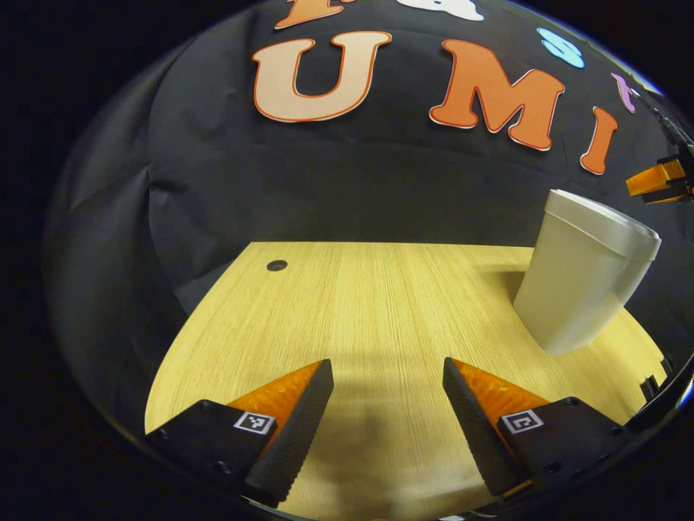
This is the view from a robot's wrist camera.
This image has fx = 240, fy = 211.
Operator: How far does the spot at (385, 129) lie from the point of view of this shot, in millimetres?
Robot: About 410 mm.
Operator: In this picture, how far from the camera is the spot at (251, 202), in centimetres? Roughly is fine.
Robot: About 52 cm.
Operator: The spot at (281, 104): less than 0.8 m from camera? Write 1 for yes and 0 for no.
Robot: 1
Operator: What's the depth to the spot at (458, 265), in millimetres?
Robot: About 533 mm.
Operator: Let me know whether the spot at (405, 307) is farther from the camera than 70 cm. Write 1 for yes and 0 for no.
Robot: 0
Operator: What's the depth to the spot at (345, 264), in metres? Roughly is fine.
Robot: About 0.53 m.
